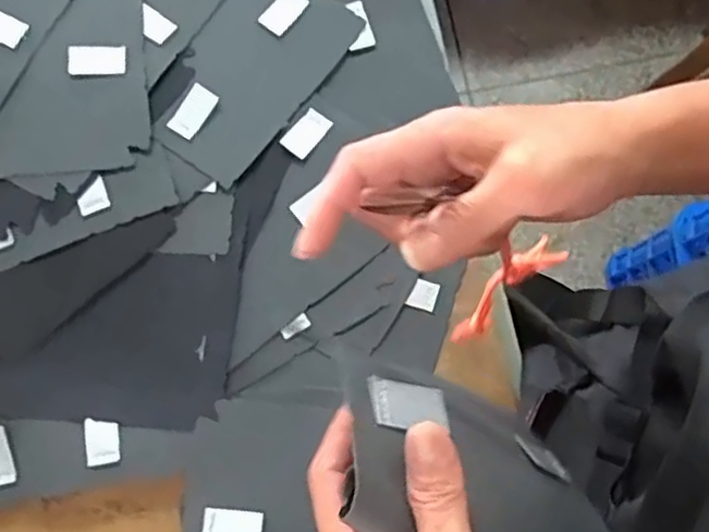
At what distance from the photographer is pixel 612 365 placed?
0.393 m

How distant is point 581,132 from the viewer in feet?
0.854

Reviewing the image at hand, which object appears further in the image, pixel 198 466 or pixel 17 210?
pixel 17 210

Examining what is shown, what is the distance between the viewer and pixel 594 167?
10.19 inches

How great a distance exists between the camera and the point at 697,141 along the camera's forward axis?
0.919ft

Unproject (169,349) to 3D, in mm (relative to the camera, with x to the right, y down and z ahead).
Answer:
(-122, 57, 474)

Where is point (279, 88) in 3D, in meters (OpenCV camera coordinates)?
(-0.052, -0.127, 0.516)

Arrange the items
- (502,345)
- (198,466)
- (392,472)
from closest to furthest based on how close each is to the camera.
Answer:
1. (392,472)
2. (198,466)
3. (502,345)

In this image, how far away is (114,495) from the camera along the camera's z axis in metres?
0.464

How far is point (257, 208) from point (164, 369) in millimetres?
125

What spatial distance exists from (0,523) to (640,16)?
1398mm

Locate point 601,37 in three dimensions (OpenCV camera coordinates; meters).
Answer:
(0.499, -0.452, 1.377)

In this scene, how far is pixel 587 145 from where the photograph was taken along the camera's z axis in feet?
0.847

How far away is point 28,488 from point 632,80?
1.269 metres

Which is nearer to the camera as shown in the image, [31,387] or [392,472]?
[392,472]

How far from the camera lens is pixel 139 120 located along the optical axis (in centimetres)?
49.9

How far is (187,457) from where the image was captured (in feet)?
1.469

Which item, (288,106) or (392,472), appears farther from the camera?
(288,106)

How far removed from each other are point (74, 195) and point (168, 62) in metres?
0.117

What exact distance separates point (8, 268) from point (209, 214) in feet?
0.452

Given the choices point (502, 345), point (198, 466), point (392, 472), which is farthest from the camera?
point (502, 345)

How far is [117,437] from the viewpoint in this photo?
17.91 inches

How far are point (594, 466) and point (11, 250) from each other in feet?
1.307
